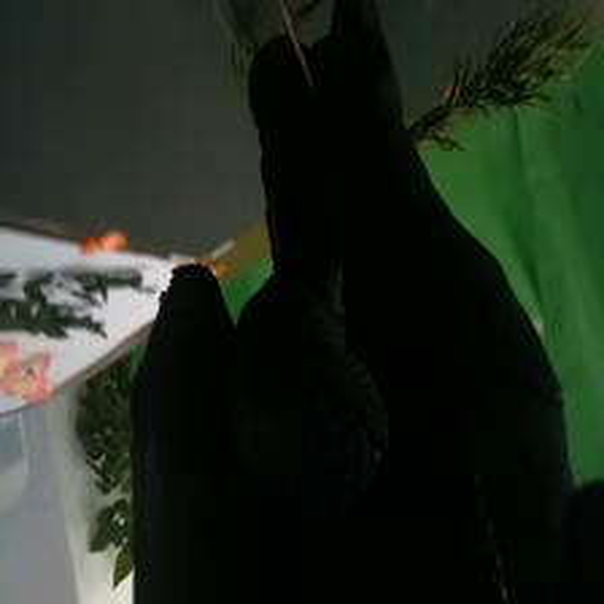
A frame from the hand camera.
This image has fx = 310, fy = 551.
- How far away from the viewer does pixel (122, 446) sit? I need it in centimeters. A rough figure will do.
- Pixel (122, 446) sits about 277 cm away.
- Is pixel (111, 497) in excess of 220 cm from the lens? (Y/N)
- Y.
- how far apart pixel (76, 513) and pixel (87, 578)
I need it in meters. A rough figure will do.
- It comes to 0.32 m.
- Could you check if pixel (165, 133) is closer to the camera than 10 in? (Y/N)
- Y.
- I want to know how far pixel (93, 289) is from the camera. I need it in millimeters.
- Pixel (93, 289) sits about 240 mm away.
